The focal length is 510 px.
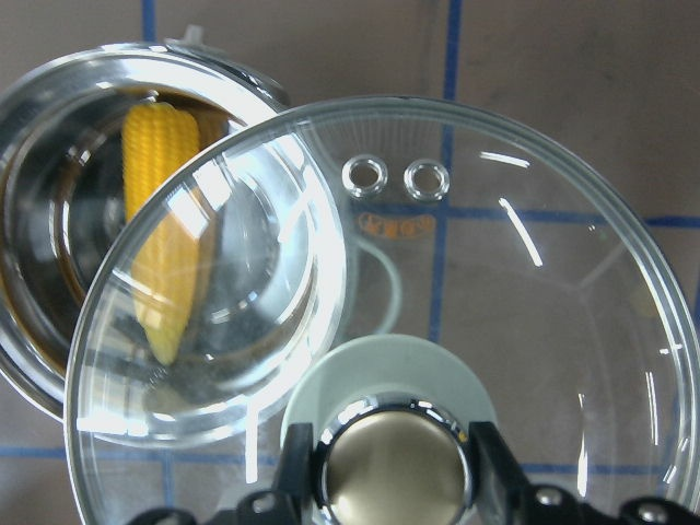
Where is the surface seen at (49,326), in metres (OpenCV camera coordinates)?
(-0.212, 0.047, 0.349)

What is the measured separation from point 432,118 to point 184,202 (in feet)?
0.33

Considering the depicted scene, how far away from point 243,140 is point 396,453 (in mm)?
124

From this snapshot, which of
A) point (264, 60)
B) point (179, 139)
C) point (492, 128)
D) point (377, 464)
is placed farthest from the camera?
point (264, 60)

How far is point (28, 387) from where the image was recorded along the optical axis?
323 mm

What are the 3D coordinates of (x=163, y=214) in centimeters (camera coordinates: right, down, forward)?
(-7.6, -1.7, 19.9)

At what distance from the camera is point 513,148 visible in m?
0.19

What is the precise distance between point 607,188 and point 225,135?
25.9 centimetres

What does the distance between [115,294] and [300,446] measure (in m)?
0.11

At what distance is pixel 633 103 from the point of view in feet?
1.36

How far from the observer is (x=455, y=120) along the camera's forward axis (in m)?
0.19

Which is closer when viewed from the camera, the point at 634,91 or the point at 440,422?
the point at 440,422

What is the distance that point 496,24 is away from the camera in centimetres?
40.1

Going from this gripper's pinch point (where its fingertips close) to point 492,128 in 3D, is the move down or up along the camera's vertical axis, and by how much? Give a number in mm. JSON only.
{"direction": "up", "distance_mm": 108}

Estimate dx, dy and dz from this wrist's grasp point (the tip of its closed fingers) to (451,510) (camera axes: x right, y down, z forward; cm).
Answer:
(1.4, 0.6, -2.6)

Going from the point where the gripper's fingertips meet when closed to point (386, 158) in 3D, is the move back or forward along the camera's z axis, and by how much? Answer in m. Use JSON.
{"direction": "forward", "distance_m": 0.044}

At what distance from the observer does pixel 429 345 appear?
160mm

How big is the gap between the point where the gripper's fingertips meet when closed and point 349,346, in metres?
0.04

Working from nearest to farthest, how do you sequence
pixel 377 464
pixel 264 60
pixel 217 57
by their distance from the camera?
pixel 377 464
pixel 217 57
pixel 264 60

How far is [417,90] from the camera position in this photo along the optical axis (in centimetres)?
41.2

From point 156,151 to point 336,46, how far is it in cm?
16.8

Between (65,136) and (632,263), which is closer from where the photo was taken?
(632,263)

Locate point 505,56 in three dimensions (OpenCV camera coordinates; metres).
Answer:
(0.120, -0.163, 0.407)

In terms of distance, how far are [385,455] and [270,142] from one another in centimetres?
12.0

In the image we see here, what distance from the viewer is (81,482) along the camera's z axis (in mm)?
193

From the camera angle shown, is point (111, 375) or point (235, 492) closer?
point (111, 375)

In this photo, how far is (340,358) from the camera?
0.523ft
